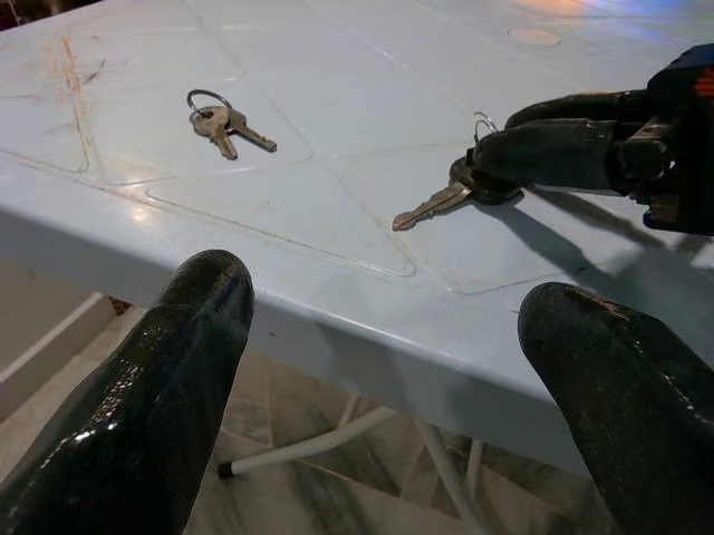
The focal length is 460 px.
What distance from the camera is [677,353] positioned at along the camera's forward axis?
67 millimetres

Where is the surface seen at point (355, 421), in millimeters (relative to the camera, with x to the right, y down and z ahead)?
(-5, 253, 745)

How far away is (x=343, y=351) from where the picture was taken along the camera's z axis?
6.72 inches

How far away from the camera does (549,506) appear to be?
82.7 cm

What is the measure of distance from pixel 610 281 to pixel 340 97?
20.0 centimetres

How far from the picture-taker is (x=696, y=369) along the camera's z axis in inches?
2.53

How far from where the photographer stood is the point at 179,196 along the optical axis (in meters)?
0.22

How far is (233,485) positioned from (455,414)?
802mm

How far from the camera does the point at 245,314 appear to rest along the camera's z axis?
0.10 metres

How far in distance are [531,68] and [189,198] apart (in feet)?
0.94

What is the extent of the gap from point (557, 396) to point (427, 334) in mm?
76

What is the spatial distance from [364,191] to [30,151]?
181 mm

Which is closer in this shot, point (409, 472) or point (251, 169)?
point (251, 169)

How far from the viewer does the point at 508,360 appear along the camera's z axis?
0.515 ft

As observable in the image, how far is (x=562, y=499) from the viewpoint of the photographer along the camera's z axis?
83.5 cm

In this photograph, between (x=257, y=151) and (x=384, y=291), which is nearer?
(x=384, y=291)

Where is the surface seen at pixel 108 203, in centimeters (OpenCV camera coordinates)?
(-11.8, -3.0, 21.5)

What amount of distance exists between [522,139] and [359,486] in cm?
80.4

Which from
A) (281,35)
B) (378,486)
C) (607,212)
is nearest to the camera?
(607,212)

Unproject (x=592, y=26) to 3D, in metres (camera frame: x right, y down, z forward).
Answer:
(0.232, -0.239, 0.448)

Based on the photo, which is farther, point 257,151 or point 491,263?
point 257,151

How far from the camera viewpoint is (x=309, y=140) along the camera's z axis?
258mm

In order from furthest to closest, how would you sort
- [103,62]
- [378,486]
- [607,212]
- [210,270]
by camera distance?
[378,486], [103,62], [607,212], [210,270]
